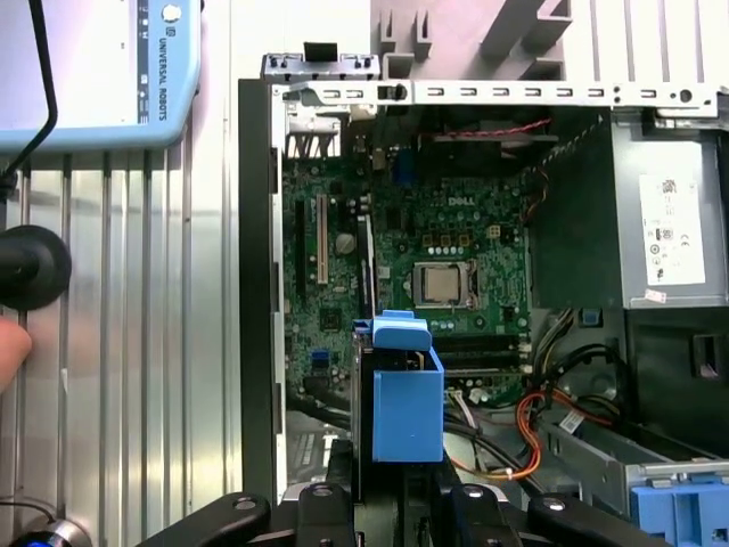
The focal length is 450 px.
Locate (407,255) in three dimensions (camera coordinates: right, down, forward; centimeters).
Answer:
(4.1, -2.3, 44.3)

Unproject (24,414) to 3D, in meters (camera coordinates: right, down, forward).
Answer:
(-0.329, 0.130, 0.429)

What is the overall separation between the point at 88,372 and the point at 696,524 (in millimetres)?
512

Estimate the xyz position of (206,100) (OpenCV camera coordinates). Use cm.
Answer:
(-16.3, -18.3, 46.0)

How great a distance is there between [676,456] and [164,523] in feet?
1.47

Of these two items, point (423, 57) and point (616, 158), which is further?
point (423, 57)

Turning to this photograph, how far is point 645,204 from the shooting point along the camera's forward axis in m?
0.31

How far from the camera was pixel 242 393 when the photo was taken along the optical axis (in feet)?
0.90

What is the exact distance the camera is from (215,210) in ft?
1.49

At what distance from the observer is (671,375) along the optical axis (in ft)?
1.28

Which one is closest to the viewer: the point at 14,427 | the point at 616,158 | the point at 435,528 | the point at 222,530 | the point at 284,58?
the point at 222,530

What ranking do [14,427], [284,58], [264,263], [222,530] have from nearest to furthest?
[222,530] → [264,263] → [284,58] → [14,427]

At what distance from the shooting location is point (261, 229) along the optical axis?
28.2 cm

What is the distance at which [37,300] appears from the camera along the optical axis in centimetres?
43.2

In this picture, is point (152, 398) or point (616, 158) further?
point (152, 398)

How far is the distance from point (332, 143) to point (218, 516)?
34.7cm

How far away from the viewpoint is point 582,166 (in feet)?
1.17

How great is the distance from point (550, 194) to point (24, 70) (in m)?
0.51

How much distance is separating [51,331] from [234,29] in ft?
1.17

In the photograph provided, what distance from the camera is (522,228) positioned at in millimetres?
453

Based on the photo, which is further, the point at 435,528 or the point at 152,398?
the point at 152,398

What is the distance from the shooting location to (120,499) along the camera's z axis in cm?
43.0

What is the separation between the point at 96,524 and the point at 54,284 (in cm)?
23.5
